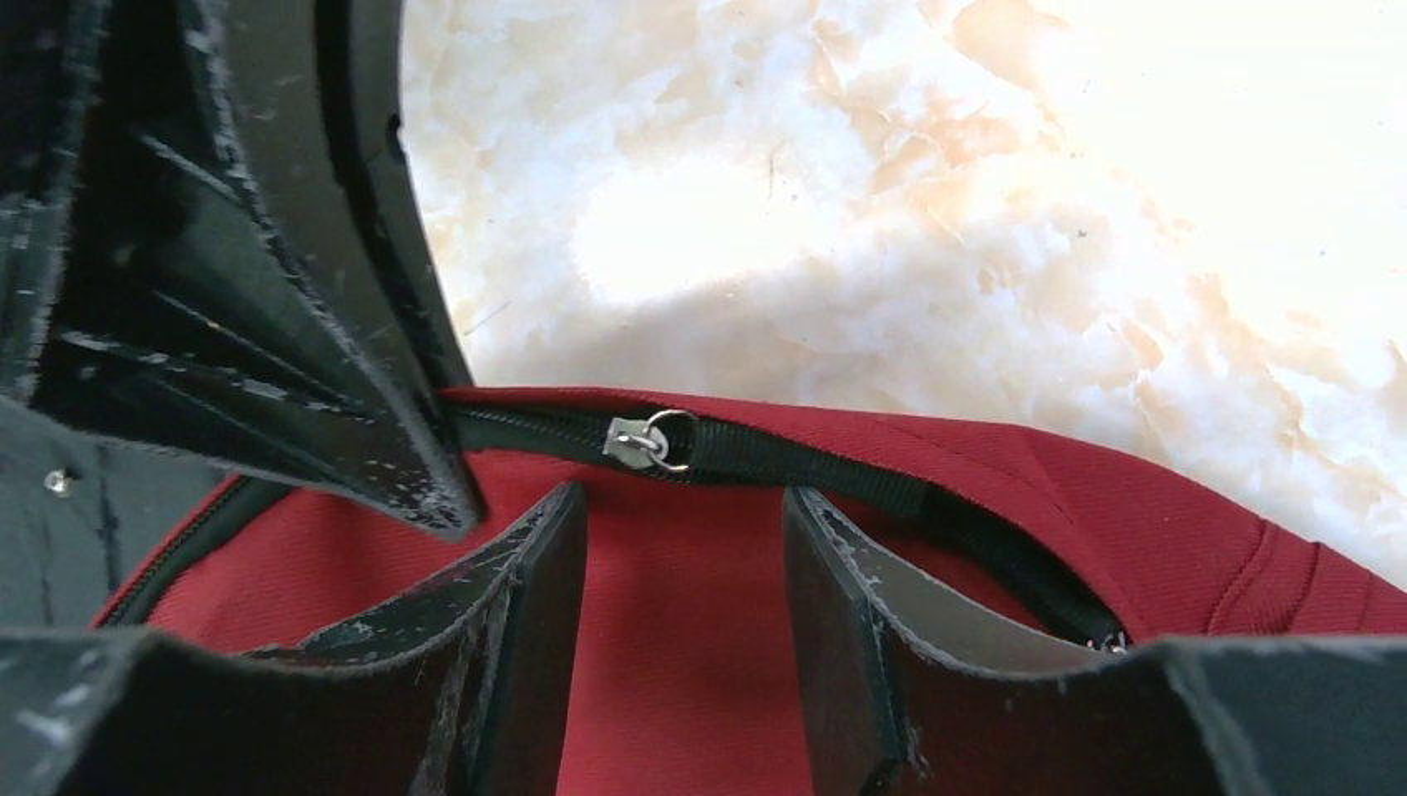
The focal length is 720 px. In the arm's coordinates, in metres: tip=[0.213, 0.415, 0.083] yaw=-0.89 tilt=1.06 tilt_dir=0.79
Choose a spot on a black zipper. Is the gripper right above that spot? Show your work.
Black zipper: pixel (676, 446)
Spot straight below the gripper: (692, 503)
Error right in the picture ≈ 0.001 m
Error up in the picture ≈ 0.009 m
Picture right, in the arm's axes = (cos(yaw), sin(yaw)) = (cos(-0.89), sin(-0.89)) = (0.629, -0.777)
Picture up, in the arm's axes = (-sin(yaw), cos(yaw)) = (0.777, 0.629)
Move = error right × picture right + error up × picture up = 0.001 × (0.629, -0.777) + 0.009 × (0.777, 0.629) = (0.008, 0.005) m
Goal = tip + move = (0.213, 0.415) + (0.008, 0.005) = (0.221, 0.420) m
Distance to move = √(0.008² + 0.005²) = 0.009 m
Lined up (within 0.02 m)? 0.009 < 0.02, so yes
